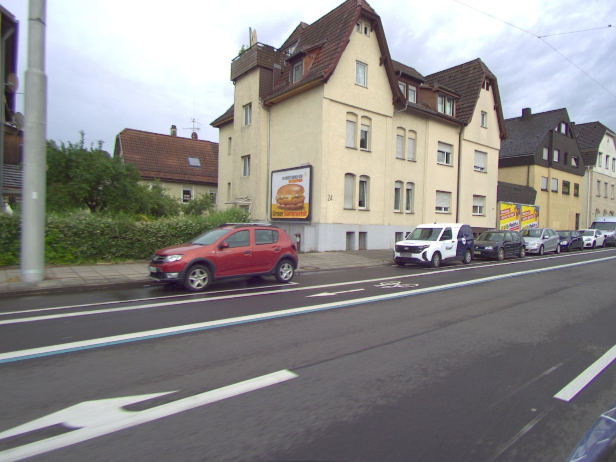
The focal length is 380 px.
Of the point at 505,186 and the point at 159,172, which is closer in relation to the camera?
the point at 505,186

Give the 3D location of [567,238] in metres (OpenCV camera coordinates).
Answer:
(17.48, 0.50, 25.86)

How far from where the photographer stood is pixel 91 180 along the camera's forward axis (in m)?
13.7

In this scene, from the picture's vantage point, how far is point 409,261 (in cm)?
1499

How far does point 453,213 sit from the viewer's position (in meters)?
26.6

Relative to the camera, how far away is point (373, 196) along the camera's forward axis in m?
21.5

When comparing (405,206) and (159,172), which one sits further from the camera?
(159,172)

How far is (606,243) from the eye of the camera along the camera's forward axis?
98.2 ft

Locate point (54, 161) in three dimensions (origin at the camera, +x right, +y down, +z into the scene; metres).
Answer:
(-8.99, -2.36, 13.52)

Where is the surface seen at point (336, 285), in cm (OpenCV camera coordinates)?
(75, 140, 1013)

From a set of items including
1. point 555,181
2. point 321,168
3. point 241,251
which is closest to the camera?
point 241,251

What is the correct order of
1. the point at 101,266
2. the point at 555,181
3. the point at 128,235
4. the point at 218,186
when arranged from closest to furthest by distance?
the point at 101,266 < the point at 128,235 < the point at 218,186 < the point at 555,181

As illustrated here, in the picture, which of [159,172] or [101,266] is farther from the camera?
[159,172]

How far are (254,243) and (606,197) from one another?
52087 mm

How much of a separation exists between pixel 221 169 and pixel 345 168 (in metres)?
11.7

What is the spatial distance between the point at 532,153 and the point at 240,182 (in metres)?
27.2

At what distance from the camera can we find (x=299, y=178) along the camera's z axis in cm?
2023

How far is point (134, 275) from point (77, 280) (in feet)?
4.66

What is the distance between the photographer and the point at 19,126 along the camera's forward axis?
67.6ft

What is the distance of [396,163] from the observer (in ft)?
74.9

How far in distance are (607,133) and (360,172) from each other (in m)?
40.8

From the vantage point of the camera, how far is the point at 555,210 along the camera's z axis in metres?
36.9

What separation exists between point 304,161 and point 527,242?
1371 cm
